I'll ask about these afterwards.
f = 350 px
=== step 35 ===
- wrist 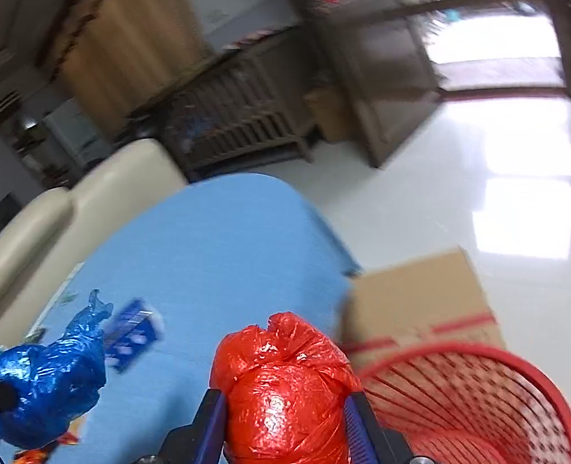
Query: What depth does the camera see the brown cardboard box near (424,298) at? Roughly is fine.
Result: 0.5 m
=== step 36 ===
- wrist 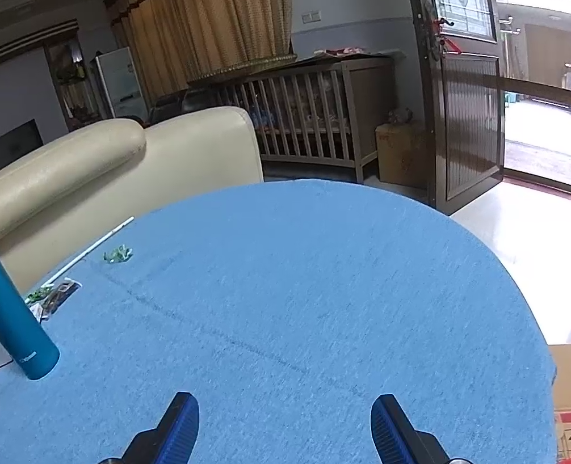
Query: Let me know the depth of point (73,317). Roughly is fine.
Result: 0.5 m
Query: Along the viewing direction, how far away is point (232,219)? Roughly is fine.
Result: 0.6 m
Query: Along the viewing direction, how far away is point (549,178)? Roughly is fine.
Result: 2.0 m
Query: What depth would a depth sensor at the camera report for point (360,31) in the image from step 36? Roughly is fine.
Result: 2.3 m
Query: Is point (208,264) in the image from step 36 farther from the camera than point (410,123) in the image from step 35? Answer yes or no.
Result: No
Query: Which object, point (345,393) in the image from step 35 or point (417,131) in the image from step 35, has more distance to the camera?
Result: Point (417,131) in the image from step 35
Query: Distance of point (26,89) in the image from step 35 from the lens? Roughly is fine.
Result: 3.7 m
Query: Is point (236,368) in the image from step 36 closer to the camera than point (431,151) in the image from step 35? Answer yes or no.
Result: Yes
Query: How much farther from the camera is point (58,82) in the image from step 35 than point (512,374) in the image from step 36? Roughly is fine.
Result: 3.6 m
